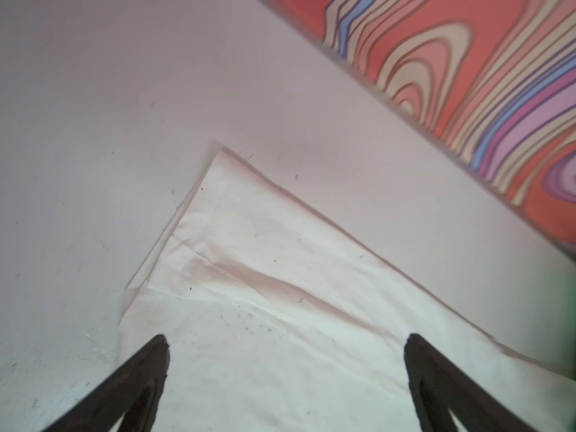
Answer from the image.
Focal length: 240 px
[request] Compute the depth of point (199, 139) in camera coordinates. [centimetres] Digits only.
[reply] 25.2
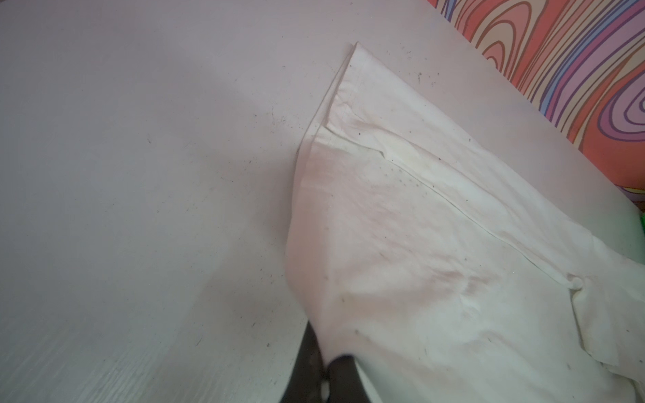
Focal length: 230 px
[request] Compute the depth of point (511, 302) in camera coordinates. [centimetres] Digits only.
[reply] 25.8
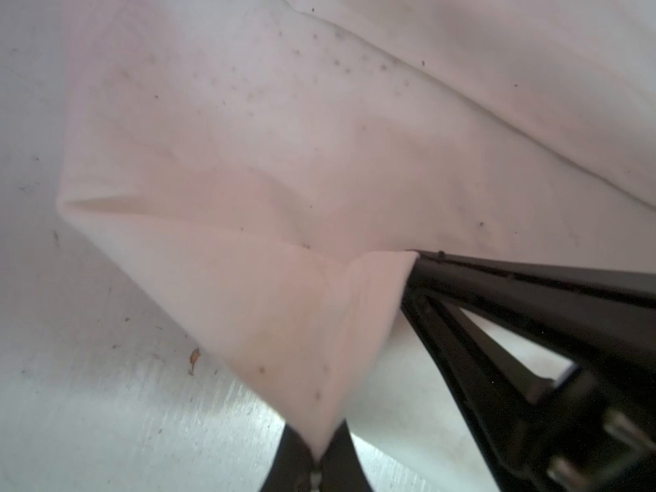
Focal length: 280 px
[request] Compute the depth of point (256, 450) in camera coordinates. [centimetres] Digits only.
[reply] 12.4
